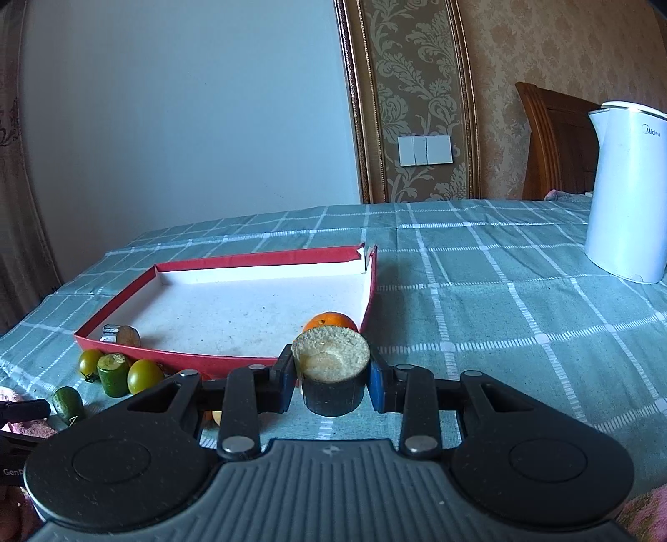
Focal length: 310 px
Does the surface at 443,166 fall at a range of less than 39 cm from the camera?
no
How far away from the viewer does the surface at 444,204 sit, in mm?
604
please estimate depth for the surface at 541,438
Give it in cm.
4.9
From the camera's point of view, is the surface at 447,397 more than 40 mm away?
yes
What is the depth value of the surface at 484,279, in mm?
325
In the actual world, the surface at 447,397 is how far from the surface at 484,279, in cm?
28.1
